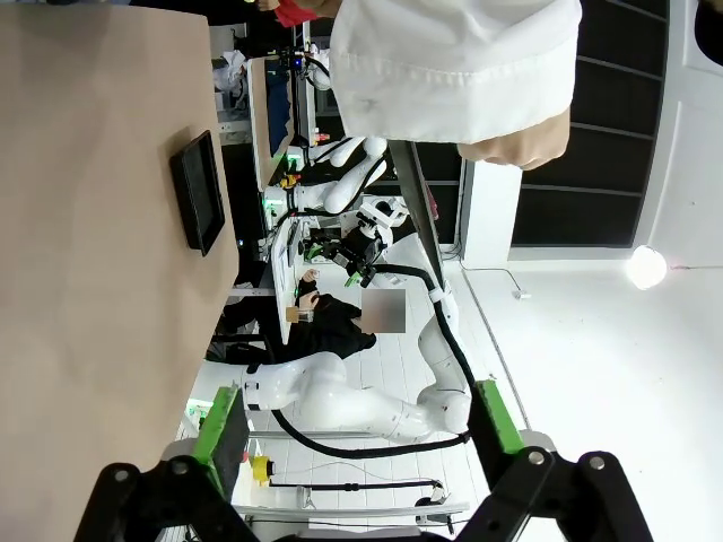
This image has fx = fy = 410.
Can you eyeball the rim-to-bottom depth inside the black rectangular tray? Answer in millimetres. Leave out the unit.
18
